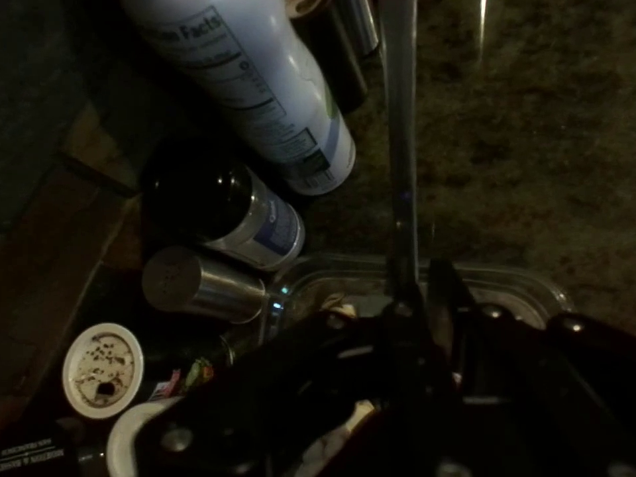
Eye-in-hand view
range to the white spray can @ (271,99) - 8.1 inches
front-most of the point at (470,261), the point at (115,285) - The point at (115,285)
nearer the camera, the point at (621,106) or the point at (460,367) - The point at (460,367)
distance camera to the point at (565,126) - 11.0 inches
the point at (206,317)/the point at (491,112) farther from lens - The point at (491,112)
